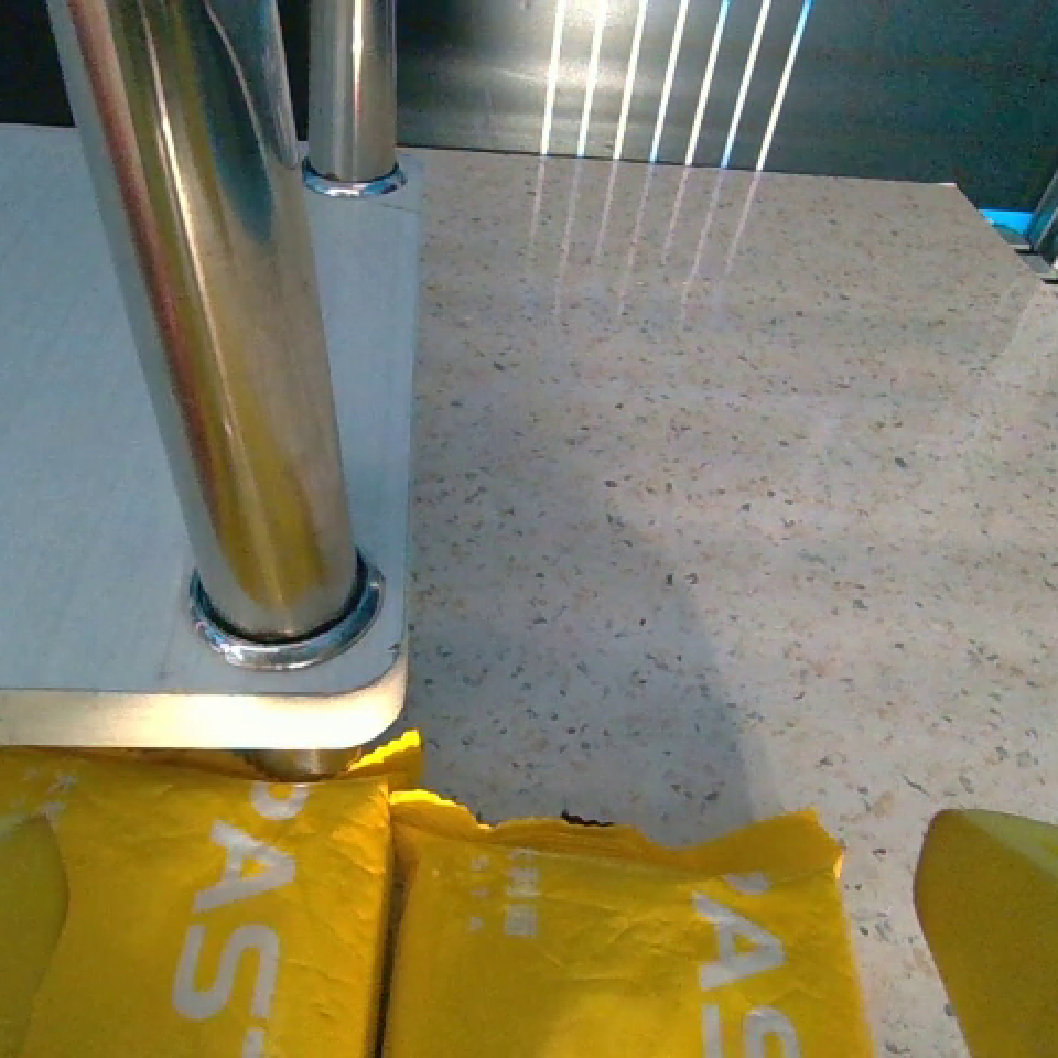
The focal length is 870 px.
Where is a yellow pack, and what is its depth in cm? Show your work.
Position in the image: (556, 937)
Edges: (400, 924), (845, 924)
Size in the image = 845 - 400 = 445 px
Physical size ≈ 7.7 cm
Depth = focal length · physical size / size in the image = 870 · 7.7 / 445 = 15.1 cm
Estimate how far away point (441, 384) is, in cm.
29.0
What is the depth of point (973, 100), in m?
0.412
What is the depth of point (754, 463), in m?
0.273
